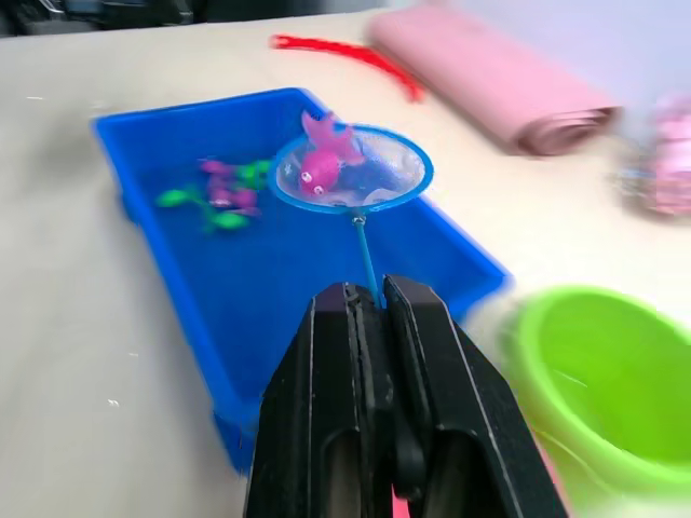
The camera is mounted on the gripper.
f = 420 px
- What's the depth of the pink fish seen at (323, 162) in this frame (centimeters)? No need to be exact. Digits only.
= 19
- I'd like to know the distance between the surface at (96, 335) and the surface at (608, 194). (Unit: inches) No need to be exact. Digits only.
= 20
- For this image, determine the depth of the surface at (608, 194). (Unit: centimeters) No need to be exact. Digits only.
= 46
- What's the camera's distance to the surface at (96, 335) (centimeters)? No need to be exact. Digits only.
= 29
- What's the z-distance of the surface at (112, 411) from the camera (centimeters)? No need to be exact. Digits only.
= 25
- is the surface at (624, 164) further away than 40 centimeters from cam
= yes
